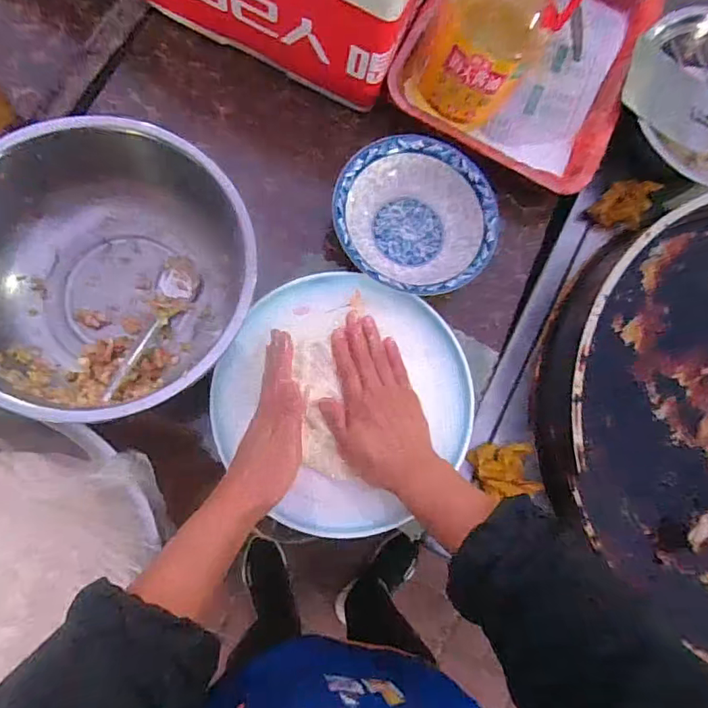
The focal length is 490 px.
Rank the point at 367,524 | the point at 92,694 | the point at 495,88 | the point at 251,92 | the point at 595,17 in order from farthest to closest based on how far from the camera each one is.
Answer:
the point at 595,17 → the point at 251,92 → the point at 495,88 → the point at 367,524 → the point at 92,694

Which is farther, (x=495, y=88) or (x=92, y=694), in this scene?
(x=495, y=88)

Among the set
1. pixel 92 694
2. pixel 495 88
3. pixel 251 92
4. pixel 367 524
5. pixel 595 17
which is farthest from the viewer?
pixel 595 17

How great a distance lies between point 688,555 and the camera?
21.42 inches

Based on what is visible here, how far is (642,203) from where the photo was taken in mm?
602

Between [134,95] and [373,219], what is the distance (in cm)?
29.9

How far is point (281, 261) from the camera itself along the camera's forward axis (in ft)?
1.698

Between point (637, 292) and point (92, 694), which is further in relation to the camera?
point (637, 292)

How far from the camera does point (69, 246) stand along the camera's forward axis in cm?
49.7

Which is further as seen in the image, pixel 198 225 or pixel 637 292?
pixel 637 292

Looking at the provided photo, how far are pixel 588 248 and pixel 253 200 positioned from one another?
417 mm

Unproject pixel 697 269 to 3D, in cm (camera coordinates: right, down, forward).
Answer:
(41.3, -10.1, 58.5)

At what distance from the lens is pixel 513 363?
58.4 centimetres

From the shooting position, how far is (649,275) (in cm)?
57.8

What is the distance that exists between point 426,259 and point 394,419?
194mm

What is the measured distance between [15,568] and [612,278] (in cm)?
66.1

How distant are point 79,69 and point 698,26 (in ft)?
2.392

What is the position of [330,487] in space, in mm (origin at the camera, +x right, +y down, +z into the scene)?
(-23, 132, 481)

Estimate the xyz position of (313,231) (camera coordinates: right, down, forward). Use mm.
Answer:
(-45, -136, 540)

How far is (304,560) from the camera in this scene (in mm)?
1305

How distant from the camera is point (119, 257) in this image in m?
0.509

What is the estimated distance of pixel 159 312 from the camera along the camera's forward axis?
499mm

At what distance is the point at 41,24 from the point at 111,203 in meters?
0.241
